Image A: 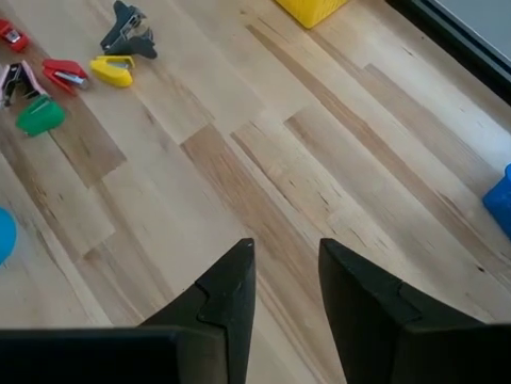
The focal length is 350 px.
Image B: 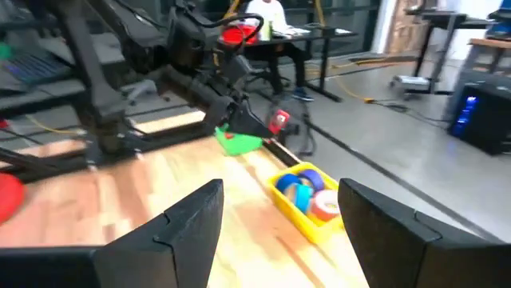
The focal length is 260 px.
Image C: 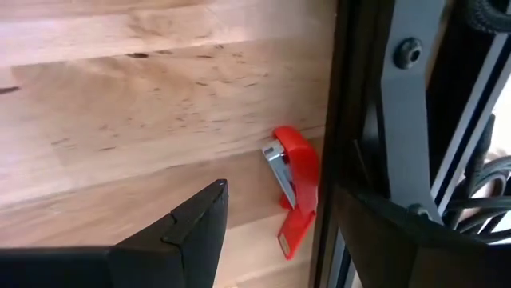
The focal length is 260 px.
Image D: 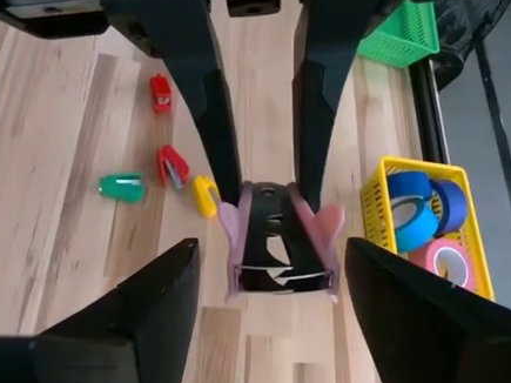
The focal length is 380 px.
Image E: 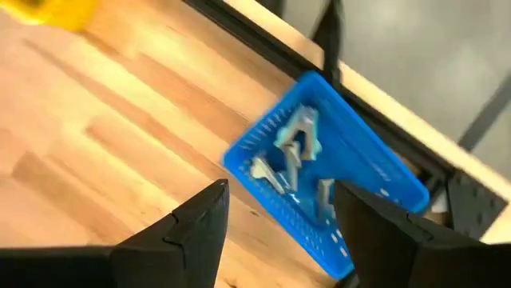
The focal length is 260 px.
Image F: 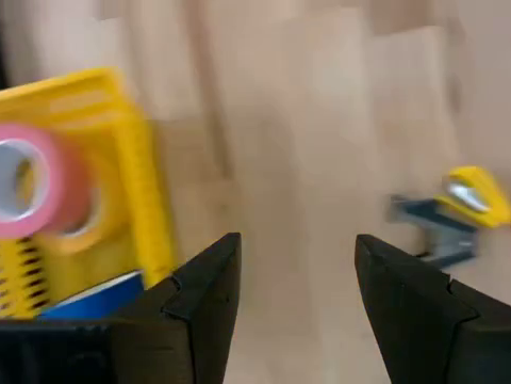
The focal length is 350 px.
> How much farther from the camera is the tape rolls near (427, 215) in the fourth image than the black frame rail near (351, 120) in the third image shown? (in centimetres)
27.7 cm
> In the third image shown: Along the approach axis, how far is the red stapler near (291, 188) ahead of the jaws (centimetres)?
Around 0.9 cm
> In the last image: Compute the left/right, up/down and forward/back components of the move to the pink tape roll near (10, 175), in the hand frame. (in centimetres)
Left by 14.8 cm; up by 0.4 cm; forward by 7.3 cm
